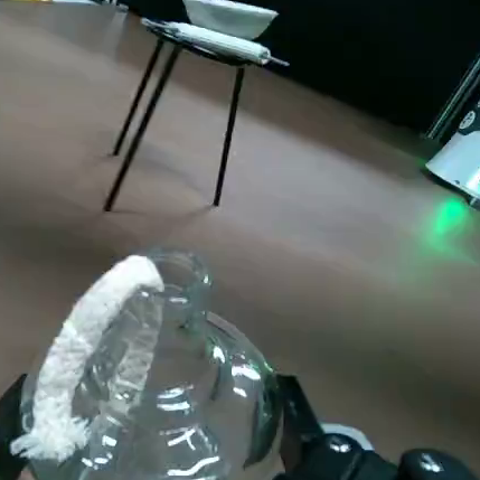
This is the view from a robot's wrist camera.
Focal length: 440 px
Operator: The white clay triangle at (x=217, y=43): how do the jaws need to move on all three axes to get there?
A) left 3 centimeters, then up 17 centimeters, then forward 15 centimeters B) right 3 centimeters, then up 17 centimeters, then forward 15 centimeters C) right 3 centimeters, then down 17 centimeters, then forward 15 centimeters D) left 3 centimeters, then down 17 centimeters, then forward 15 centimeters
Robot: B
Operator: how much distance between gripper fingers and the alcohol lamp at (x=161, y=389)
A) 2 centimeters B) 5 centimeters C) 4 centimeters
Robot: C
